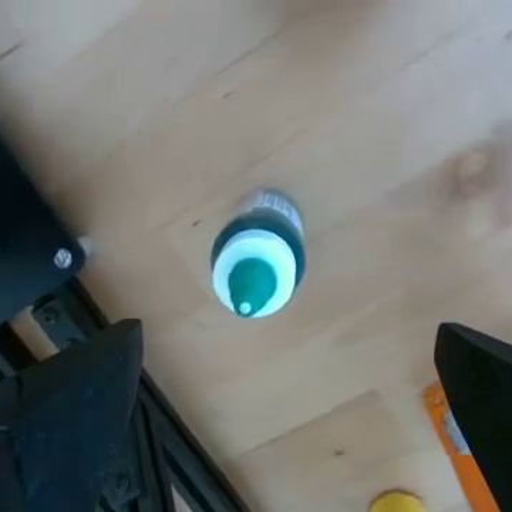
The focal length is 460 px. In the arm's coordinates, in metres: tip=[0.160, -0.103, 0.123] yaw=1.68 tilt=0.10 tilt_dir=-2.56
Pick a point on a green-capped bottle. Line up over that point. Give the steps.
Green-capped bottle: pixel (258, 248)
Going straight down, the gripper lands at: (282, 291)
Offset right in the image ≈ -0.008 m
Offset up in the image ≈ 0.012 m
Image right, in the arm's axes = (cos(yaw), sin(yaw)) = (cos(1.68), sin(1.68)) = (-0.109, 0.994)
Image up, in the arm's axes = (-sin(yaw), cos(yaw)) = (-0.994, -0.109)
Move = offset right × image right + offset up × image up = -0.008 × (-0.109, 0.994) + 0.012 × (-0.994, -0.109) = (-0.011, -0.009) m
Goal = tip + move = (0.160, -0.103) + (-0.011, -0.009) = (0.149, -0.112) m
Distance to move = √((-0.011)² + (-0.009)²) = 0.014 m
Lined up to begin with (within 0.02 m)? 0.014 < 0.02, so yes
